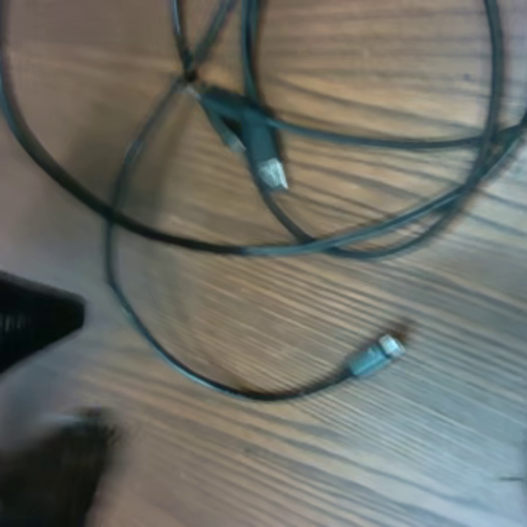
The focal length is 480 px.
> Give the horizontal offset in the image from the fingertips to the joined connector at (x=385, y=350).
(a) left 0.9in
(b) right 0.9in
b
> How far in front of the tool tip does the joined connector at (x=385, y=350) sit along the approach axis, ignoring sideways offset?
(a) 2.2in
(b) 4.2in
b
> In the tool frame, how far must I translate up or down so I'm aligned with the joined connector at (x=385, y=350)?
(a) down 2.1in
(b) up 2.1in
a
